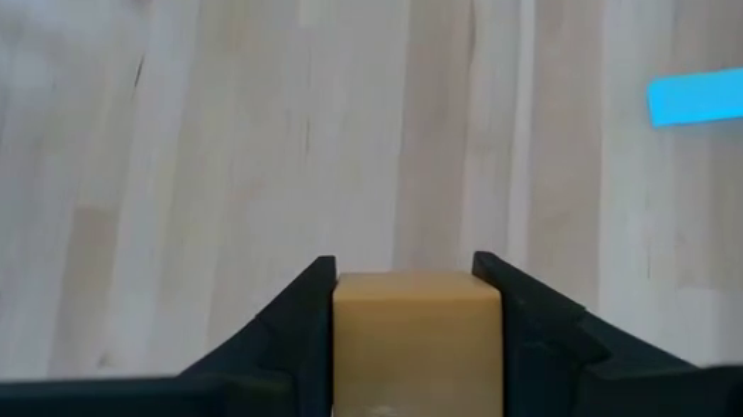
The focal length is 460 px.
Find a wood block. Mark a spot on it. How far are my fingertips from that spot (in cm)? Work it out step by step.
Where the fingertips would meet: at (408, 284), depth ≈ 10.9 cm
Wood block: at (417, 319), depth ≈ 8.2 cm
Forward = object depth - fingertip depth = 8.2 - 10.9 = -2.7 cm
Right of the fingertips ≈ -0.1 cm
Down from the fingertips ≈ 0.2 cm
Total distance = sqrt(forward^2 + right^2 + down^2) = sqrt((-2.7)^2 + (-0.1)^2 + 0.2^2) = 2.7 cm
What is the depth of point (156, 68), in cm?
40.8
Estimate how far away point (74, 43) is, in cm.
43.1
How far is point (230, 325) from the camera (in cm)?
35.8
